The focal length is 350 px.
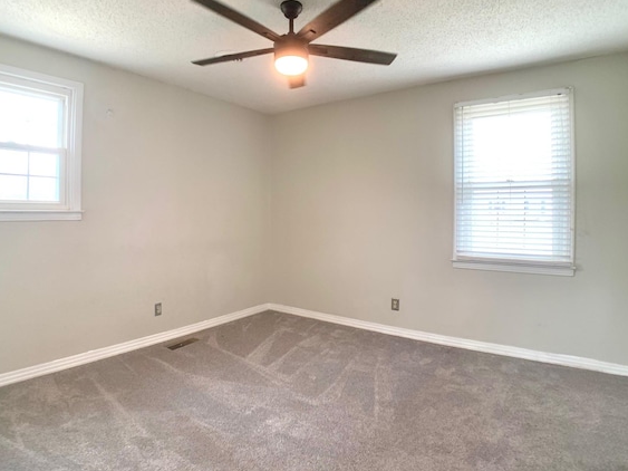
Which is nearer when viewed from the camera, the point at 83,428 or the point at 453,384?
the point at 83,428

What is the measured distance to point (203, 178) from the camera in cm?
381

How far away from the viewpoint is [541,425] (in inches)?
84.6

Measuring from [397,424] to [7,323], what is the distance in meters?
2.79

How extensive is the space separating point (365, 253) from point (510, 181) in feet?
5.06

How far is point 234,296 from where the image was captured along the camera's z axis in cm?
422

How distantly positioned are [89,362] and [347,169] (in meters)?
3.08

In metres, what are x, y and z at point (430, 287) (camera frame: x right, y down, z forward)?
(1.14, 0.51, 3.58)

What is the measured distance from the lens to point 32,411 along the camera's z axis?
2.16m

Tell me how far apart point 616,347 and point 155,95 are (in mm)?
4498

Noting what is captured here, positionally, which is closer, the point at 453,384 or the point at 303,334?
the point at 453,384

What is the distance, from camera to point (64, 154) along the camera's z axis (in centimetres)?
277

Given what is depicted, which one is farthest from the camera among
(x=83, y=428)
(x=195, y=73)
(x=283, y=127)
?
(x=283, y=127)

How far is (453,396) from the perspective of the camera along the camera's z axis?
2.47m

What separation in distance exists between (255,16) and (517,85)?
232 cm

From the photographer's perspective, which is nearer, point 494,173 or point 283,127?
point 494,173

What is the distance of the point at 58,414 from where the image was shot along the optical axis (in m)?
2.13

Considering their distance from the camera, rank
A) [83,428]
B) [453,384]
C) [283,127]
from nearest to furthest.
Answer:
1. [83,428]
2. [453,384]
3. [283,127]

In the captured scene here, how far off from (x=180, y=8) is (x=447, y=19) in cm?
171

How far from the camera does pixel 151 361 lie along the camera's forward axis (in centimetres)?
295

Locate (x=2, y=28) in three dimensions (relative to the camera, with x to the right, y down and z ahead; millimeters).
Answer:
(-2145, -1427, 2334)

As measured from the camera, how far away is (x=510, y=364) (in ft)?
9.93

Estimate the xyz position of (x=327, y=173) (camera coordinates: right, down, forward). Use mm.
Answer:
(152, -731, 4161)
